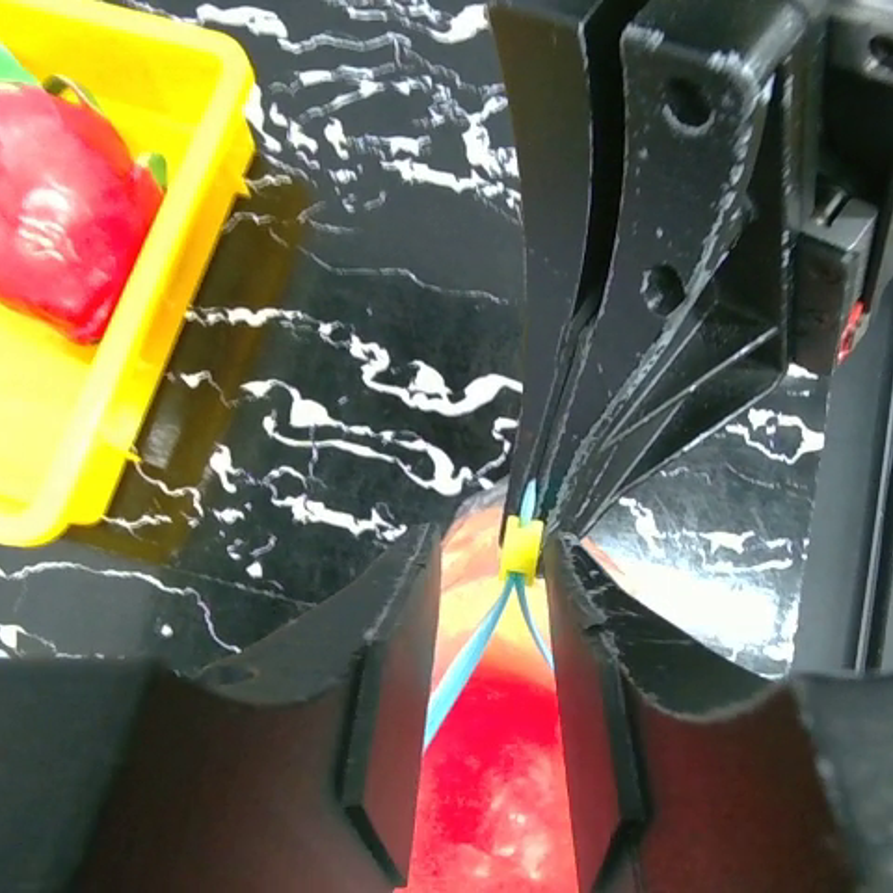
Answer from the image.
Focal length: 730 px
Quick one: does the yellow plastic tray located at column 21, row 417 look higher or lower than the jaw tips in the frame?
higher
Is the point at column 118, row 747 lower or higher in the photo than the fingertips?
lower
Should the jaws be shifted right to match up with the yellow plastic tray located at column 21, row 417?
no
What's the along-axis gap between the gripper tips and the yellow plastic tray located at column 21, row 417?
about 160 mm
